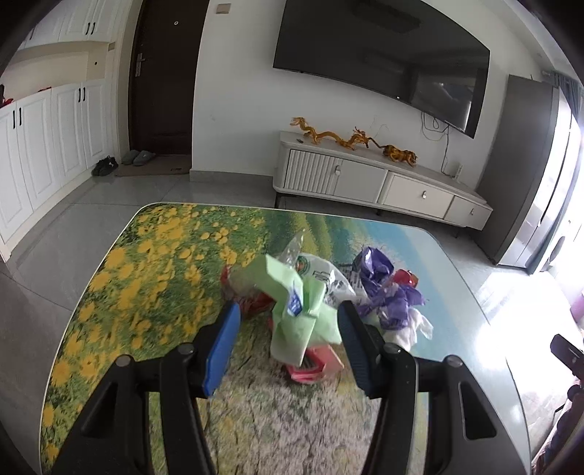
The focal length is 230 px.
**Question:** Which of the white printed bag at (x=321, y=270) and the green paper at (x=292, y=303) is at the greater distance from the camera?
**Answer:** The white printed bag

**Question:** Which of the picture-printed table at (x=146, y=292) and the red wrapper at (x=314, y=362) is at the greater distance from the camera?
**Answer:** The picture-printed table

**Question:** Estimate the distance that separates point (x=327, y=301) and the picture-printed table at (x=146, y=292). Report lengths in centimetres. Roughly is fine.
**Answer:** 20 centimetres

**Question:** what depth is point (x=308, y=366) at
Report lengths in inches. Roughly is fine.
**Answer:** 6 inches

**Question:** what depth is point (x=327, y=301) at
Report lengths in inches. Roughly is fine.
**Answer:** 8 inches

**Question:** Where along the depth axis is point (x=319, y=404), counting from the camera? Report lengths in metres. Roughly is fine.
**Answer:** 0.16 metres

